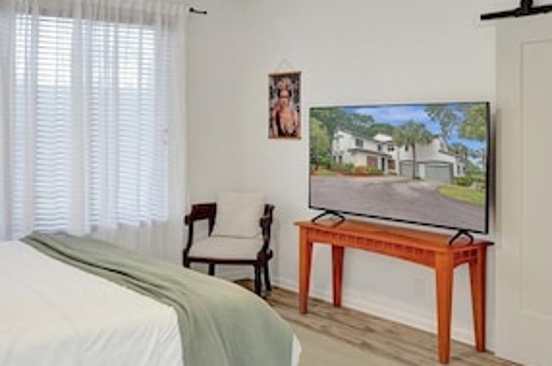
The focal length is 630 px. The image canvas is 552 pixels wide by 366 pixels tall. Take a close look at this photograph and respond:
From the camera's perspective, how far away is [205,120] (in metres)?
5.65

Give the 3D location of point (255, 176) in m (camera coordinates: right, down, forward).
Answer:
(-0.20, -0.07, 5.89)

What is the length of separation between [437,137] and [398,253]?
0.80 m

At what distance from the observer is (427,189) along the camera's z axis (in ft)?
14.0

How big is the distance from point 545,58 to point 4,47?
11.8ft

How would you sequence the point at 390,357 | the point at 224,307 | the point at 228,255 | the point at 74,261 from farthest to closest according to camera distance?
the point at 228,255 > the point at 390,357 > the point at 74,261 > the point at 224,307

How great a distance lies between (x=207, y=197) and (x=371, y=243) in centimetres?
184

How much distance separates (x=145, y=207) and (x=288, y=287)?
4.85 ft

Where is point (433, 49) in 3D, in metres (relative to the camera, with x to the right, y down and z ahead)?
(1.09, -0.94, 4.41)

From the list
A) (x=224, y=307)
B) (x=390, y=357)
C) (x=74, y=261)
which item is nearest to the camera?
(x=224, y=307)

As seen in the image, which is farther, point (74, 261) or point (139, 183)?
point (139, 183)

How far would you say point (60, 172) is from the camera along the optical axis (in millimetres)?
4727

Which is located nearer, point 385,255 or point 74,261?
point 74,261

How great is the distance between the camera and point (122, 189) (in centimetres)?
506

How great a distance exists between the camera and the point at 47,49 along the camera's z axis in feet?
15.1

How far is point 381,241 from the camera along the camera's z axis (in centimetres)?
435

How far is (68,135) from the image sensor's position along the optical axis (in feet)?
15.5

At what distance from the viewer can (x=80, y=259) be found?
3.34m

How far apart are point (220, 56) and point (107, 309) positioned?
11.9 feet

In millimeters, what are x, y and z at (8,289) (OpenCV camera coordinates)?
(-1182, 469, 2756)

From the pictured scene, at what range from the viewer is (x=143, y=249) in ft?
17.0

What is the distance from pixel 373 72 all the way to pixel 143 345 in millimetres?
3076

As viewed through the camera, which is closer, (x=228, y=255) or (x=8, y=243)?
(x=8, y=243)
